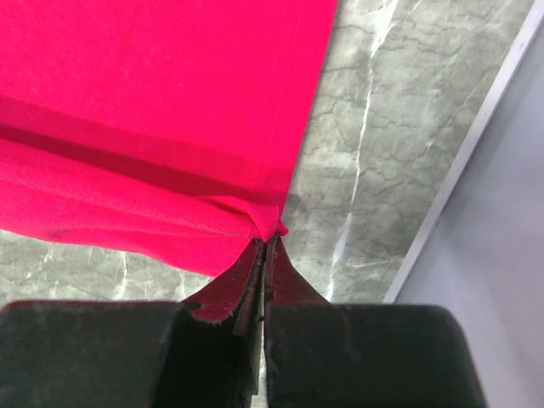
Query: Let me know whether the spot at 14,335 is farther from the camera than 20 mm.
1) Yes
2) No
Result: 1)
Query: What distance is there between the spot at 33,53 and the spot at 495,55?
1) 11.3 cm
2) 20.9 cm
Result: 2)
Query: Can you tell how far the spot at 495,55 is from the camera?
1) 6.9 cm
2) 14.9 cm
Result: 2)
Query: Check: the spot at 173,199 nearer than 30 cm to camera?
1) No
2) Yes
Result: 2)
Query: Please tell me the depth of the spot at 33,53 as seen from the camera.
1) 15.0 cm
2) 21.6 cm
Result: 1)
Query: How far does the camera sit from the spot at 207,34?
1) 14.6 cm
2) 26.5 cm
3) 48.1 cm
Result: 1)
